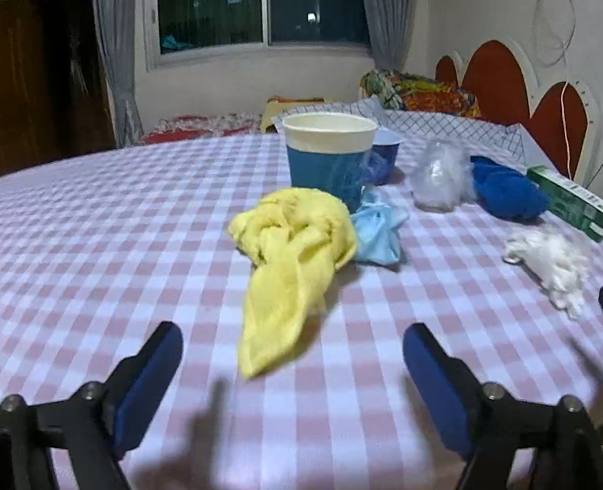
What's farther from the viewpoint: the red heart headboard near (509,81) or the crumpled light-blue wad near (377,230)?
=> The red heart headboard.
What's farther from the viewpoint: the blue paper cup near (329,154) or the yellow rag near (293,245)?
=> The blue paper cup.
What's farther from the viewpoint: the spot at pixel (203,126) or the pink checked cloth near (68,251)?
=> The spot at pixel (203,126).
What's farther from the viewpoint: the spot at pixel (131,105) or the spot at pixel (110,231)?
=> The spot at pixel (131,105).
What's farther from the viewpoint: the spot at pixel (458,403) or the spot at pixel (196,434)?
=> The spot at pixel (196,434).
